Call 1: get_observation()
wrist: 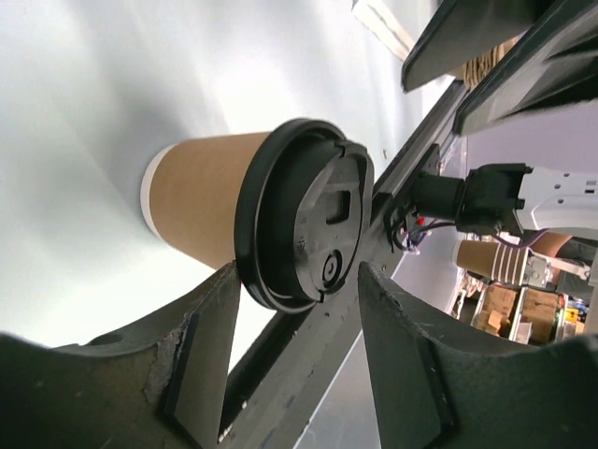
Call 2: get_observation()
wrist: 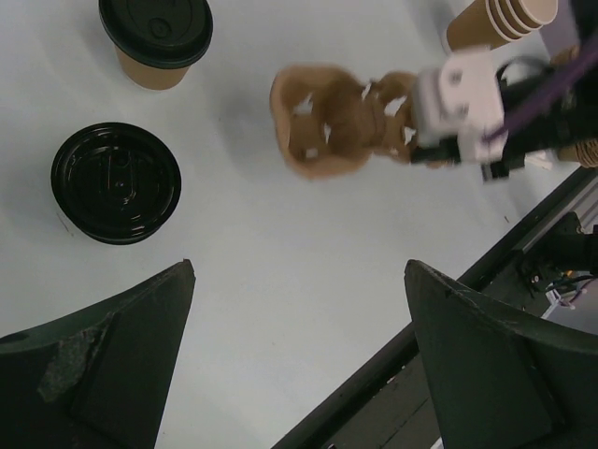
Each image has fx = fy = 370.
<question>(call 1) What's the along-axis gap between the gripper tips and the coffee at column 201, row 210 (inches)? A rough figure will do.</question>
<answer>1 in</answer>
